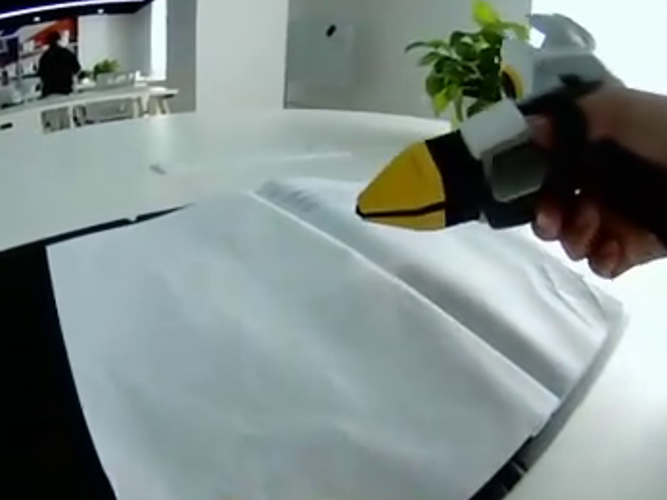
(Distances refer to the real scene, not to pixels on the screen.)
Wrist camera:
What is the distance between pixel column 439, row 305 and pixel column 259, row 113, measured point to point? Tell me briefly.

Roughly 0.92 metres in a straight line.

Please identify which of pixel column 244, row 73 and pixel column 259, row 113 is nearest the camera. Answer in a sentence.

It looks like pixel column 259, row 113 is nearer.

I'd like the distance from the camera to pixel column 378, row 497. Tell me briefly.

Estimated at 0.12 metres.

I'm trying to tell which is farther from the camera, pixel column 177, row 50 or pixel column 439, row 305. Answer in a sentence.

The more distant is pixel column 177, row 50.

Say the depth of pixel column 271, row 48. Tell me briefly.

About 2.81 metres from the camera.

